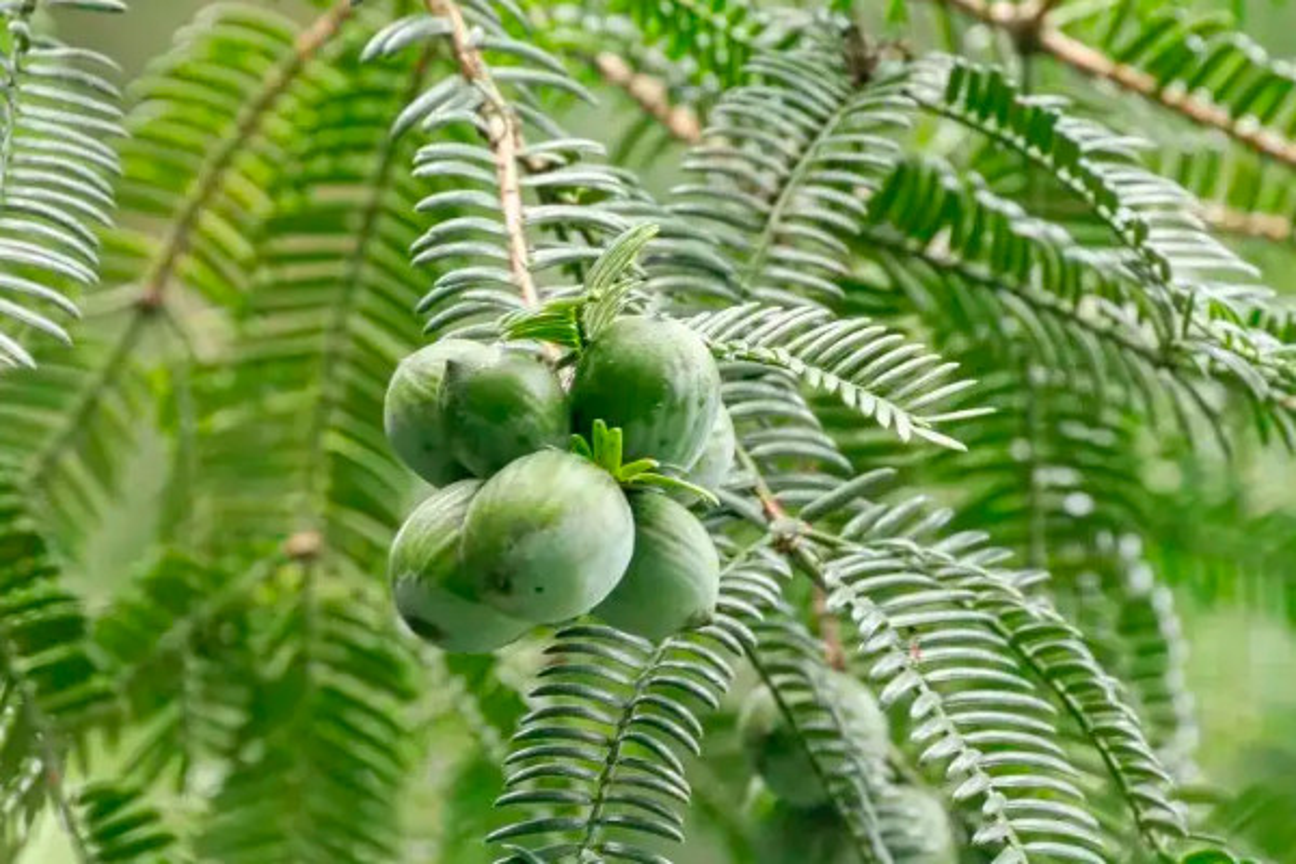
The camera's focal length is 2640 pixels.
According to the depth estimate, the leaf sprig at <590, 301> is three hundred fifty-seven millimetres from the camera.
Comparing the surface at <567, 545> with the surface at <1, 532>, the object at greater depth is the surface at <1, 532>.
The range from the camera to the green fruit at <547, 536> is three hundred thirty-eight millimetres.
